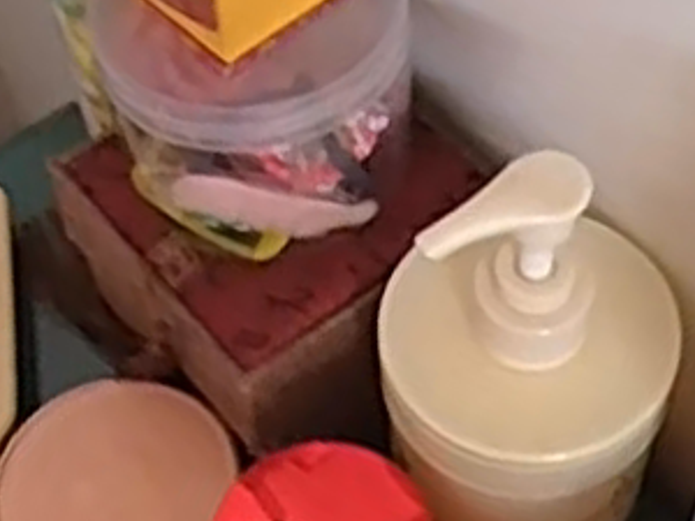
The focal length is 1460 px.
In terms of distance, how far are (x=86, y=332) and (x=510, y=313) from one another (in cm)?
19.1

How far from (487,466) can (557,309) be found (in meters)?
0.046

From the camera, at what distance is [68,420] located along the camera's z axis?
0.441m

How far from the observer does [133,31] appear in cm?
39.0

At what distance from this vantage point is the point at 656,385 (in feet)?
1.218

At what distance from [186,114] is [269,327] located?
0.064m

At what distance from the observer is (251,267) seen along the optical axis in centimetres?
40.9

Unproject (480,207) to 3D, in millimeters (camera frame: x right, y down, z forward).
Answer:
(30, -12, 331)

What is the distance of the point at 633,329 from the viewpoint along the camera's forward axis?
1.237ft

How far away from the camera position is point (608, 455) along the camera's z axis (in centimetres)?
36.7

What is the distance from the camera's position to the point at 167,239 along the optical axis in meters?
0.419

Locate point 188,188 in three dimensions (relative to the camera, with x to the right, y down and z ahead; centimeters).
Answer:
(-4.3, -2.0, 39.6)

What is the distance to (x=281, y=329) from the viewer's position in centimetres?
39.8

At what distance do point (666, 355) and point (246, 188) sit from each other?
0.395 ft

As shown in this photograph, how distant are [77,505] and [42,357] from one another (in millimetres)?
102

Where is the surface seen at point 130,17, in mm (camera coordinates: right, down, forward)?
(-58, -65, 389)

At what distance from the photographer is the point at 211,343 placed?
402mm

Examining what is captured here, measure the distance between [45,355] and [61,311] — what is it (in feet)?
0.071
